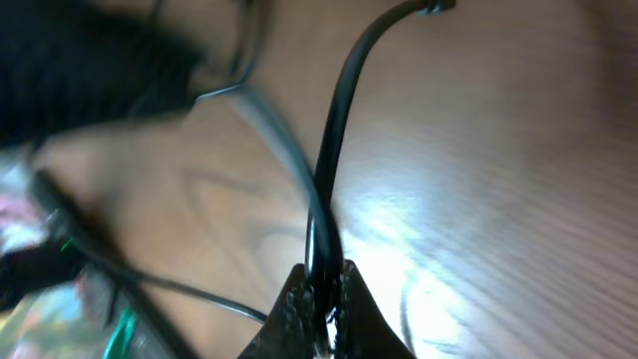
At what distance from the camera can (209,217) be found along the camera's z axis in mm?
288

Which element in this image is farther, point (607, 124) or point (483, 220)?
point (483, 220)

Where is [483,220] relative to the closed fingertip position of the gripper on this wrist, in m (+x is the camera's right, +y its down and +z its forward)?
(0.087, -0.013, 0.071)

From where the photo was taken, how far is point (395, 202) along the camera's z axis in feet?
0.629

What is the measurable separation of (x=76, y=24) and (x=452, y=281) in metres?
0.192

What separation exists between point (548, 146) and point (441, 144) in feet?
0.157

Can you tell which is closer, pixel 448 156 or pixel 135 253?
pixel 448 156

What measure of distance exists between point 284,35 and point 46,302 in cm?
43.4

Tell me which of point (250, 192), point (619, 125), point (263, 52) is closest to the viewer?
point (619, 125)

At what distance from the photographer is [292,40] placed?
22.2 cm

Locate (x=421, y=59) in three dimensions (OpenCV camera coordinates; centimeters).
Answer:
(5.7, -6.5, 17.6)

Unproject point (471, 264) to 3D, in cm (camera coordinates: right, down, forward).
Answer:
(8.3, 4.6, 17.1)

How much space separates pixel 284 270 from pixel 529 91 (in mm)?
191

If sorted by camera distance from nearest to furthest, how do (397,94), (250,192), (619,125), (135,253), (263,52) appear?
1. (619,125)
2. (397,94)
3. (263,52)
4. (250,192)
5. (135,253)

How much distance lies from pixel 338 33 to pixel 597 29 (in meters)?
0.127

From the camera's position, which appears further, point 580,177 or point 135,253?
point 135,253

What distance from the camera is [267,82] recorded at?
237 mm

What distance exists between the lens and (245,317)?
0.274 meters

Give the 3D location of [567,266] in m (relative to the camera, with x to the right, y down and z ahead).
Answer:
(0.116, 0.041, 0.148)

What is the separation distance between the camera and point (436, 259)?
7.13 inches

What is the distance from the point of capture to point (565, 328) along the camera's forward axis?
151mm

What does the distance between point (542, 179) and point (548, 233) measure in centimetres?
2.6

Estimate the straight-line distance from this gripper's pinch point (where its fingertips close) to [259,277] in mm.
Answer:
178

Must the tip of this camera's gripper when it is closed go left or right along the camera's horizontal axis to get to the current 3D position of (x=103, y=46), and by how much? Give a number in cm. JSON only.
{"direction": "left", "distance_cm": 5.6}

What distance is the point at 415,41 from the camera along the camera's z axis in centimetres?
17.7

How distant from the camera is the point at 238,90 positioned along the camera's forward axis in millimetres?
254

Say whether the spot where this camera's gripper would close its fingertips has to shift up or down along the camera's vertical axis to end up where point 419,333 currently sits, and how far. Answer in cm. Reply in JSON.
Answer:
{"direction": "down", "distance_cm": 5.7}
